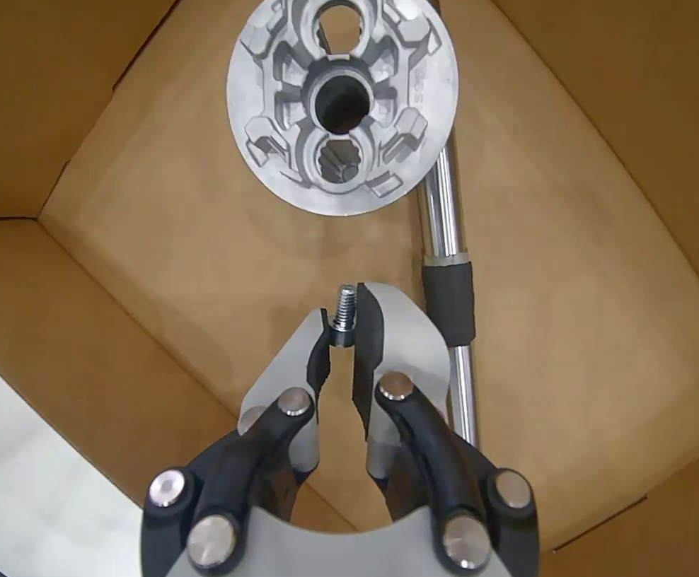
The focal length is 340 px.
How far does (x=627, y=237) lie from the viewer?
0.432 feet

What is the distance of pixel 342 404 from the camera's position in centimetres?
16.9

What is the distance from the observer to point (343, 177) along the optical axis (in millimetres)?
90

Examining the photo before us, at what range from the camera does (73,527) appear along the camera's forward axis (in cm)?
21.7

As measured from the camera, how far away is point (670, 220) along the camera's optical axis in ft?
0.409

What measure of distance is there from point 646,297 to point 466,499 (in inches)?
5.26

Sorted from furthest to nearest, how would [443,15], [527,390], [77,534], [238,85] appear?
[77,534], [527,390], [443,15], [238,85]

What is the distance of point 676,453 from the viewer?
0.150 metres

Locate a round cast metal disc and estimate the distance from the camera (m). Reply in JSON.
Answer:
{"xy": [344, 107], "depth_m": 0.091}

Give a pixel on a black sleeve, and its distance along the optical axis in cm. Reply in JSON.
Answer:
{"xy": [450, 281], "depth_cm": 13.1}

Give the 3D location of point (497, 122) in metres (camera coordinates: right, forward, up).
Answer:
(0.057, 0.127, 0.064)

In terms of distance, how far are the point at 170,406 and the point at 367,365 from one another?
0.343ft

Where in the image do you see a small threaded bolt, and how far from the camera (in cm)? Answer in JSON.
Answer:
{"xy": [341, 318], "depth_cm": 12.0}

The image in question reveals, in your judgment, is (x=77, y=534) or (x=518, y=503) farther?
(x=77, y=534)

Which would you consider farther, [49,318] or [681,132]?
[49,318]

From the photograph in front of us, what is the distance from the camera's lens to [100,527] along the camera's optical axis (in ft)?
0.701

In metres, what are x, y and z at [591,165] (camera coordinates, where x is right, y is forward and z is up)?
(0.095, 0.127, 0.048)

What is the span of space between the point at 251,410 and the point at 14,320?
0.111 meters

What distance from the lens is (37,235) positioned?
157 millimetres

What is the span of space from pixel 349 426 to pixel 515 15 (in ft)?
0.615
